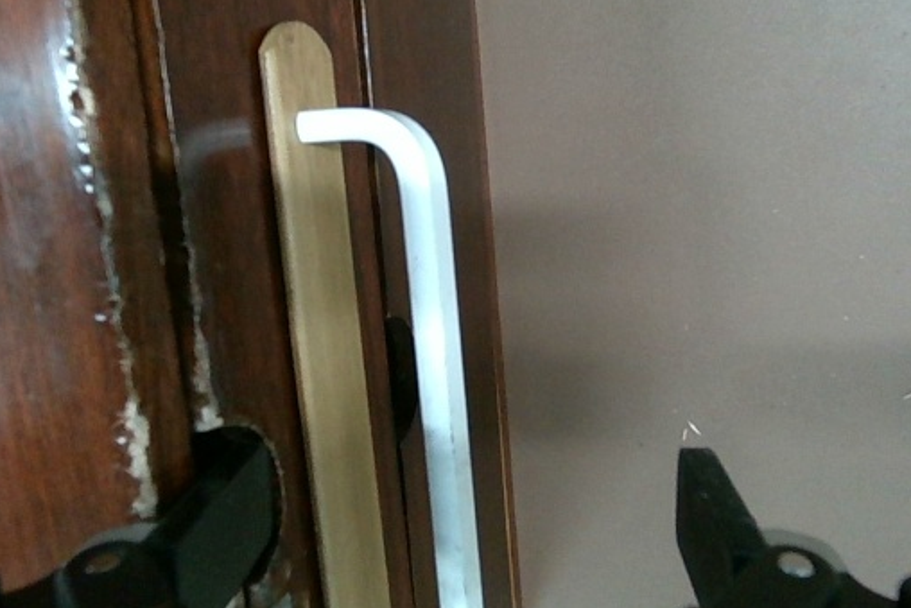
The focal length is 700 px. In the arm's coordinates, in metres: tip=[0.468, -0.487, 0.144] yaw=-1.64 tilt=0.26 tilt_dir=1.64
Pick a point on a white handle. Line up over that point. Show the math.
White handle: pixel (440, 375)
Where the gripper would land: (473, 485)
Offset right in the picture ≈ -0.007 m
Offset up in the picture ≈ 0.027 m
Picture right, in the arm's axes = (cos(yaw), sin(yaw)) = (cos(-1.64), sin(-1.64)) = (-0.069, -0.998)
Picture up, in the arm's axes = (-sin(yaw), cos(yaw)) = (0.998, -0.069)
Move = offset right * picture right + offset up * picture up = -0.007 * (-0.069, -0.998) + 0.027 * (0.998, -0.069) = (0.027, 0.005) m
New position = tip + move = (0.468, -0.487) + (0.027, 0.005) = (0.495, -0.482) m
Length of the move = sqrt(0.027^2 + 0.005^2) = 0.027 m
Lined up before the move (within 0.02 m)? 0.027 >= 0.02, so no
